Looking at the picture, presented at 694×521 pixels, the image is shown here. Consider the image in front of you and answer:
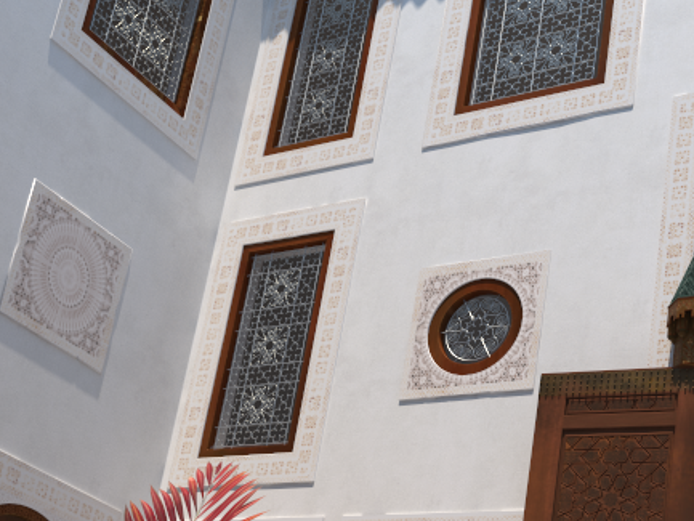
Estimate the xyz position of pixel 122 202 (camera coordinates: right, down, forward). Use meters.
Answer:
(-0.90, -0.23, 5.67)

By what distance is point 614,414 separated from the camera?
14.9ft

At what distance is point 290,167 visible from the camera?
240 inches

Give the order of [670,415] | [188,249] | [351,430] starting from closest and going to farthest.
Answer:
[670,415]
[351,430]
[188,249]

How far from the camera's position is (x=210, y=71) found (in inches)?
246

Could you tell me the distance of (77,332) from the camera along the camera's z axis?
210 inches

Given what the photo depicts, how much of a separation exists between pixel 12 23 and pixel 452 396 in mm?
2133

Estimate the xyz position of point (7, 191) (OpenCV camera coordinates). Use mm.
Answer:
(-1238, -247, 5160)

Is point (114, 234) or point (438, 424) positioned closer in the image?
point (438, 424)

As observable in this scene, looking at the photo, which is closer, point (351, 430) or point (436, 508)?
point (436, 508)

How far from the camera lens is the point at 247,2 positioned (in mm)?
6566

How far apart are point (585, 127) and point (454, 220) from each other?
60cm

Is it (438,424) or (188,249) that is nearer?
(438,424)

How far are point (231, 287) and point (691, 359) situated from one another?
2.17m

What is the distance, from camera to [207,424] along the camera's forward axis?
5644 millimetres

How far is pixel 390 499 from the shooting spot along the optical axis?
4.97 meters

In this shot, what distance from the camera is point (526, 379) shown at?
16.0ft

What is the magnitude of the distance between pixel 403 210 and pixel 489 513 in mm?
1409

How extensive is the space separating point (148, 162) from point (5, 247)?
2.98ft

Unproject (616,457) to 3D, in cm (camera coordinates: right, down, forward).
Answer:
(86, 63, 445)

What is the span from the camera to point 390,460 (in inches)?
199

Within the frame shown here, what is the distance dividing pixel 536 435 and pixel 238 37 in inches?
105

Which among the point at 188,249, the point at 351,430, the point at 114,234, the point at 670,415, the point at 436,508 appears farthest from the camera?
the point at 188,249
